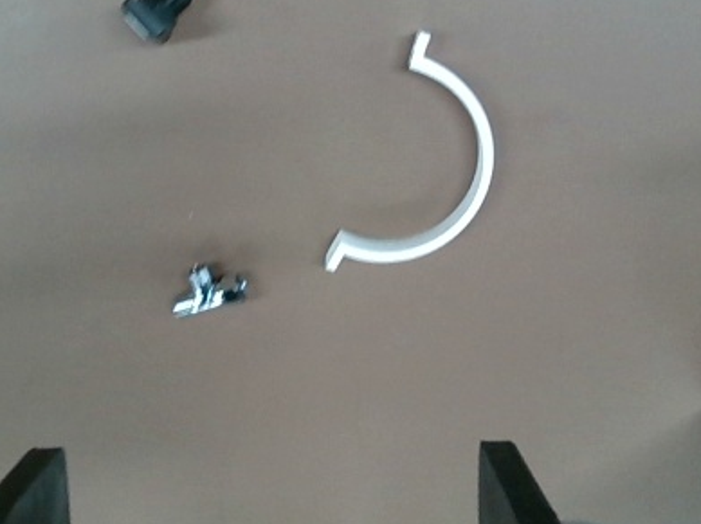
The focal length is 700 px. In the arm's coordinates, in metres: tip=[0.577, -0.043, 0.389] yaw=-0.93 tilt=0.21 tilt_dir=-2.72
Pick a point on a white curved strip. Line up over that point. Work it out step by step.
White curved strip: at (354, 247)
Going straight down, the gripper lands at: (330, 129)
Error right in the image ≈ 0.018 m
Error up in the image ≈ -0.092 m
Image right, in the arm's axes = (cos(yaw), sin(yaw)) = (cos(-0.93), sin(-0.93)) = (0.598, -0.802)
Image up, in the arm's axes = (-sin(yaw), cos(yaw)) = (0.802, 0.598)
Move = error right · image right + error up · image up = 0.018 · (0.598, -0.802) + (-0.092) · (0.802, 0.598) = (-0.063, -0.069) m
Target = tip + move = (0.577, -0.043) + (-0.063, -0.069) = (0.514, -0.112) m
Length of the move = √((-0.063)² + (-0.069)²) = 0.093 m
Lined up already (within 0.02 m)? 0.093 ≥ 0.02, so no
